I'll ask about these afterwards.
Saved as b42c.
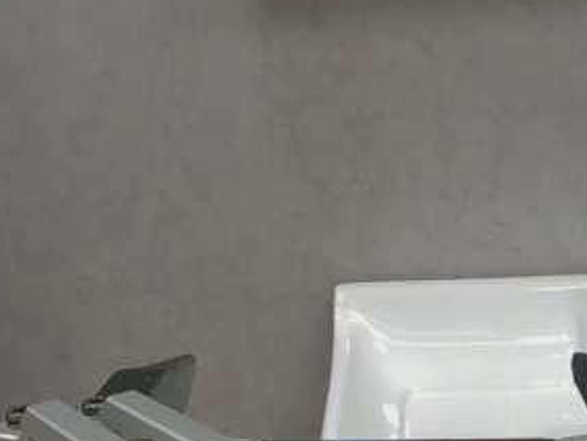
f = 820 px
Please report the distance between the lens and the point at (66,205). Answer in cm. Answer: 75.5
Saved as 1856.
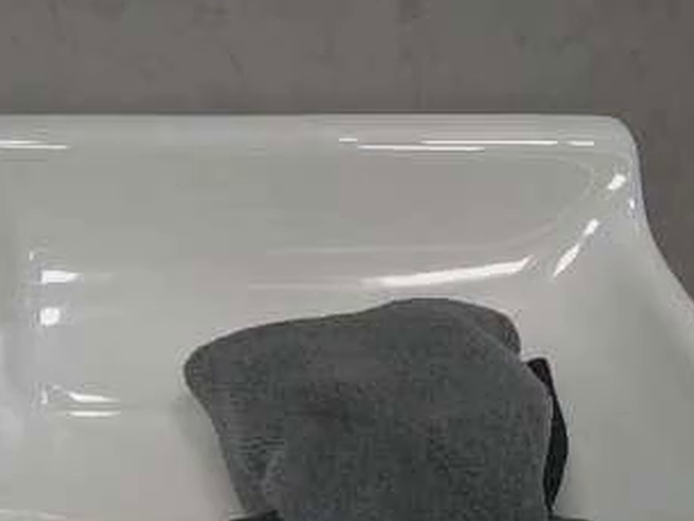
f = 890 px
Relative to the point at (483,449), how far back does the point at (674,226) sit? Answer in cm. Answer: 17.7
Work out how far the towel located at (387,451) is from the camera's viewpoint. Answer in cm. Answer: 19.4
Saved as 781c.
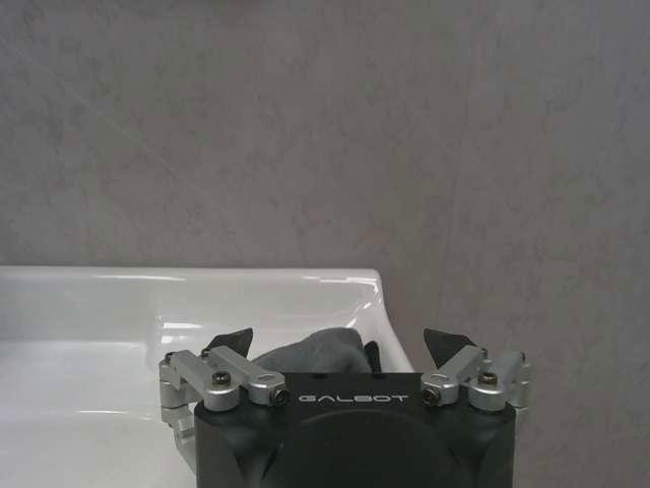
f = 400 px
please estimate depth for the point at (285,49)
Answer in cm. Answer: 36.0
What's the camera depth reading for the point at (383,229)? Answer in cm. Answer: 41.8
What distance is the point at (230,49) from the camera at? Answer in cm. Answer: 35.5
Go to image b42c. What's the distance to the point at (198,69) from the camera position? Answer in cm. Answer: 70.5
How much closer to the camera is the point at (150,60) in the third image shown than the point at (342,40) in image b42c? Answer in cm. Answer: 33.4
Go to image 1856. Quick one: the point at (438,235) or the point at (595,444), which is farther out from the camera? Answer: point at (438,235)
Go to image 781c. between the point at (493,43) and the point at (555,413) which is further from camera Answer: point at (555,413)
